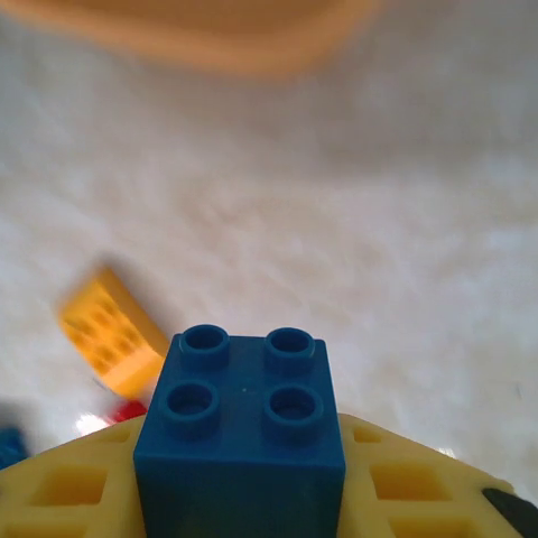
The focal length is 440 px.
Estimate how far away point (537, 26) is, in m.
0.176
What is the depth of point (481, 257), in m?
0.192
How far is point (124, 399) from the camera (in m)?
0.230
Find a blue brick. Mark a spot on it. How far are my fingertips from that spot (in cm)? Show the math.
Where the fingertips would meet: pixel (240, 440), depth ≈ 9.3 cm
Blue brick: pixel (239, 458), depth ≈ 6.0 cm
Ahead = object depth - fingertip depth = 6.0 - 9.3 = -3.3 cm
Right of the fingertips ≈ 0.0 cm
Down from the fingertips ≈ -1.0 cm
Straight-line distance = sqrt(ahead^2 + right^2 + down^2) = sqrt((-3.3)^2 + 0.0^2 + (-1.0)^2) = 3.4 cm
